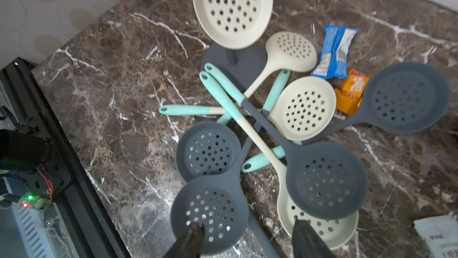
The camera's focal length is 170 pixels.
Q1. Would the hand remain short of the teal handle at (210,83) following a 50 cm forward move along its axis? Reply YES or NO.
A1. NO

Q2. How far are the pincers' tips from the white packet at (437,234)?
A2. From the end effector fingertips to the white packet at (437,234) it is 28.8 cm.

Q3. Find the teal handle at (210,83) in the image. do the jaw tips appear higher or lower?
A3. The jaw tips are lower in the image.

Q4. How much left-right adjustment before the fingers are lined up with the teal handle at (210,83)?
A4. Compared with the fingertips, the teal handle at (210,83) sits off to the side by 6.9 cm left.

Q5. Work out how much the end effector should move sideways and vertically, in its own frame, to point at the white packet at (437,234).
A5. The alignment correction needed for the white packet at (437,234) in gripper coordinates is 24.4 cm right and 12.6 cm down.

